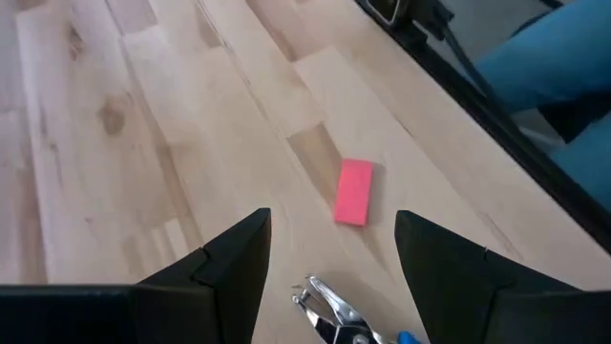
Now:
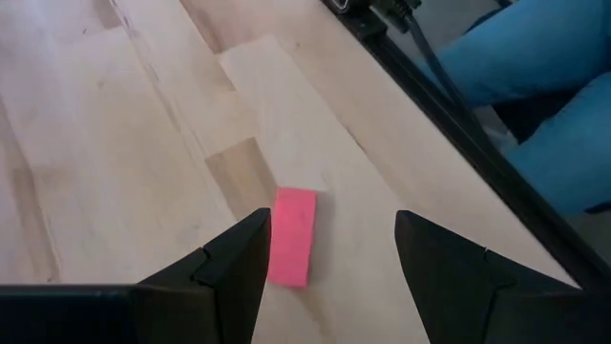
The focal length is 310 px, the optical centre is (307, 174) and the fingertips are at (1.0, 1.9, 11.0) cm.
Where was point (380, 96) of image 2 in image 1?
[422, 92]
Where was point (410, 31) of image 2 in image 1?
[446, 39]
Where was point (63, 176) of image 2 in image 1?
[190, 151]
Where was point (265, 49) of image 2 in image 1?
[329, 57]
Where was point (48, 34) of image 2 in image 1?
[171, 53]
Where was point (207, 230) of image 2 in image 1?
[291, 188]
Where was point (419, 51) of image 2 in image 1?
[455, 55]
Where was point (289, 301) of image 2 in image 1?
[352, 235]
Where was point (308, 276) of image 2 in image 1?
[366, 219]
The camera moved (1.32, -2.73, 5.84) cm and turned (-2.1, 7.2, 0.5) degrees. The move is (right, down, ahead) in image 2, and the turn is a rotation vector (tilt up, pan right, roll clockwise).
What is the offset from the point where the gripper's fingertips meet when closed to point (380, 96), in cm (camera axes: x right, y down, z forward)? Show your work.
In image 1: (422, 92)
Lens distortion: small, but the parallax is too slight for a reliable depth
Depth ~ 20.4 cm
Right of the camera = (x - centre x) * depth / focal length = (380 - 307) * 20.4 / 310 = 4.8 cm
Down from the camera = (y - centre y) * depth / focal length = (96 - 174) * 20.4 / 310 = -5.1 cm
From the fingertips = (right, down, depth) - fingertips = (4.8, -5.1, 20.4) - (1.0, 1.9, 11.0) = (3.8, -7.0, 9.4) cm
Between the fingers? no
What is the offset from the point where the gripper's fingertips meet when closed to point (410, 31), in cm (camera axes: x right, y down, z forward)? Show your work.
In image 1: (446, 39)
Lens distortion: small
Corrected for the turn = (446, 39) rotated by (2.1, -7.2, -0.5) degrees = (402, 31)
Shift in x = 402 - 410 = -8 px, too small to triangulate
Depth ~ 19.9 cm
Right of the camera = (x - centre x) * depth / focal length = (410 - 307) * 19.9 / 310 = 6.6 cm
Down from the camera = (y - centre y) * depth / focal length = (31 - 174) * 19.9 / 310 = -9.2 cm
From the fingertips = (right, down, depth) - fingertips = (6.6, -9.2, 19.9) - (1.0, 1.9, 11.0) = (5.6, -11.1, 8.9) cm
Between the fingers? no
